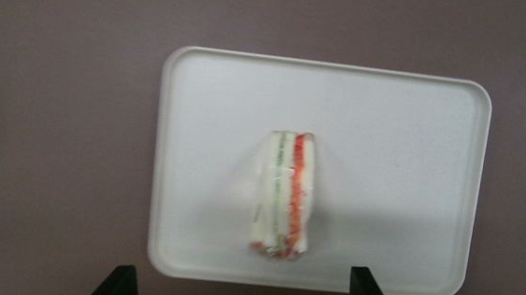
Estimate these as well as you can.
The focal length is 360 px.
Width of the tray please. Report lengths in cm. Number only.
26.9
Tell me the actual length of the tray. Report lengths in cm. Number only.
38.6
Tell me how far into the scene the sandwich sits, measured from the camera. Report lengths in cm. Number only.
35.7
